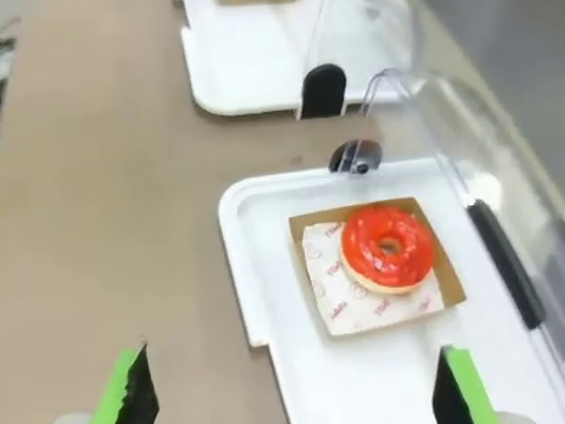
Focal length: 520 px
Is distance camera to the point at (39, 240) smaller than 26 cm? Nope
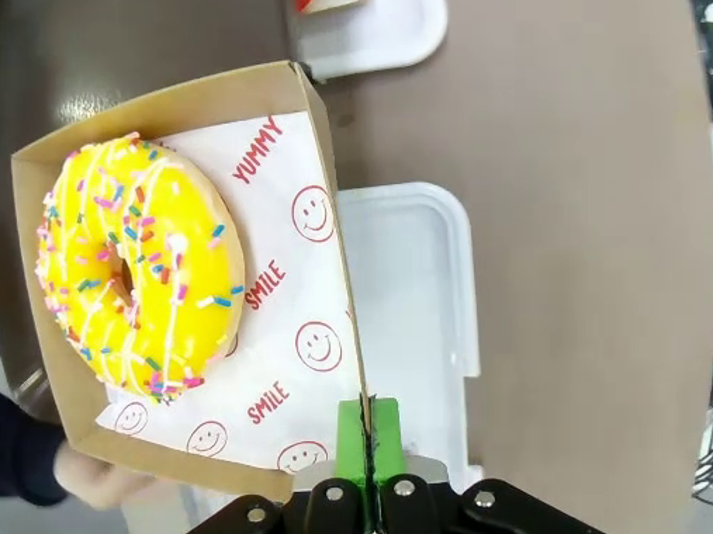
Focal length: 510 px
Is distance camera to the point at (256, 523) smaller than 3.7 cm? Nope
